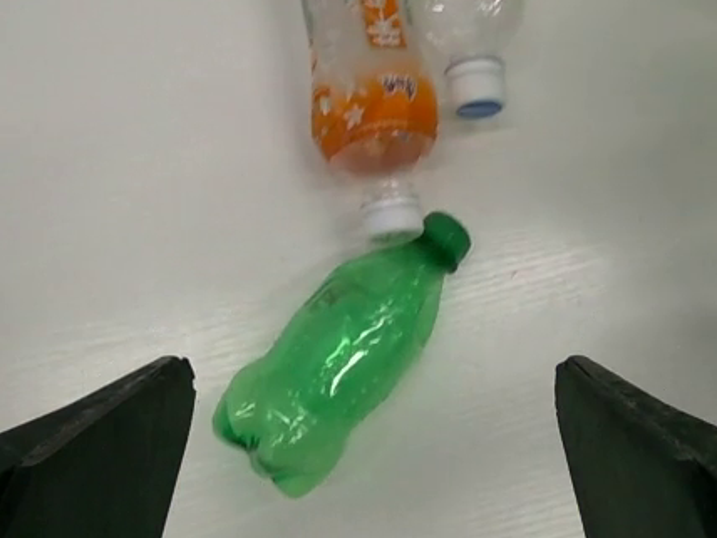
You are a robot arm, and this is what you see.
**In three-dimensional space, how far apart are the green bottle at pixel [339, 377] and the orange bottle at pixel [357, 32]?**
16 centimetres

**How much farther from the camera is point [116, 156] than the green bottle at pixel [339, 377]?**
7 centimetres

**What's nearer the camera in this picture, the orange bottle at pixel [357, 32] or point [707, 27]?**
the orange bottle at pixel [357, 32]

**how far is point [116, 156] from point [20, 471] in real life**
30 centimetres

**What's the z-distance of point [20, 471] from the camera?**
9 centimetres

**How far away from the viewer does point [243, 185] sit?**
36 centimetres

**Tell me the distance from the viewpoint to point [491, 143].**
38 centimetres

